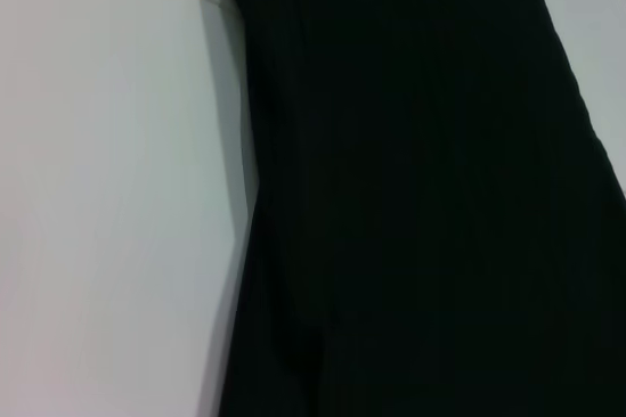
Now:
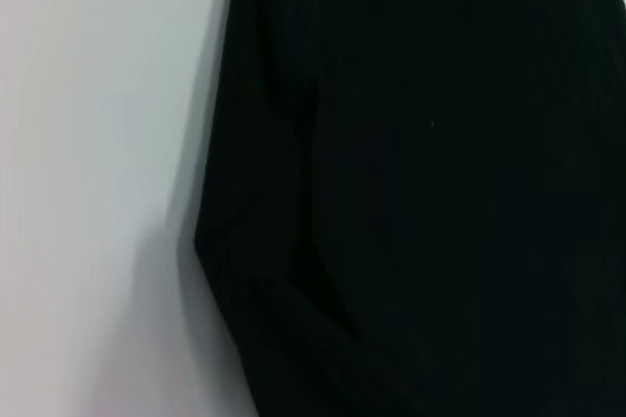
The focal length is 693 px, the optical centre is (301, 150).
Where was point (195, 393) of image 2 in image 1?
out of view
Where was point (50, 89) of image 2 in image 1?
[85, 357]
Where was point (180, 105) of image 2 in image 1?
[197, 358]
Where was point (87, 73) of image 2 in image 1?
[117, 338]
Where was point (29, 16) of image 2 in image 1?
[72, 291]
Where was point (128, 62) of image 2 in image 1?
[153, 322]
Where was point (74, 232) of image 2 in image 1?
out of view
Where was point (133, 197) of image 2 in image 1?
out of view
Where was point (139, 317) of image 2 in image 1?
out of view
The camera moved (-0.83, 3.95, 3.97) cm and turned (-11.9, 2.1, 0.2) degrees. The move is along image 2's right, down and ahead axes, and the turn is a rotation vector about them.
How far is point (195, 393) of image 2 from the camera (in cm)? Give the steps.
Same point in image 1: out of view, so can't triangulate
Estimated depth ≈ 21.0 cm
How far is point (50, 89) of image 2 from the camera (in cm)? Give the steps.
Same point in image 1: (85, 357)
Lens distortion: small
Corrected for the turn = (85, 357) rotated by (11.9, -2.1, -0.2) degrees = (66, 210)
Shift in y = 210 - 89 = 121 px
Pixels from centre = 210 - 150 = 60 px
Depth = (focal length · move down - pixels from centre · move ahead) / shift = (693 · 3.95 - 60 · 3.97) / 121 = (2737.35 - 238.2) / 121 = 2499.15 / 121 = 20.7 cm
